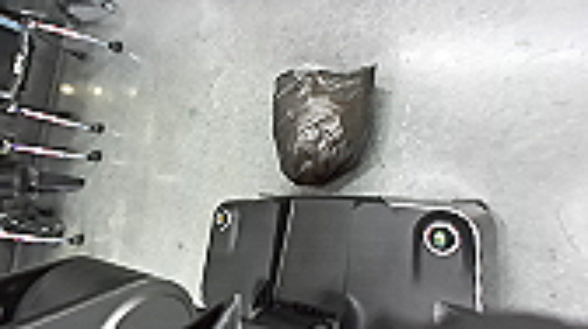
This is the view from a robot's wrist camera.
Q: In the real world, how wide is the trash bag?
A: Looks like 26.1 cm.
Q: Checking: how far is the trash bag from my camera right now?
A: 83.3 cm.
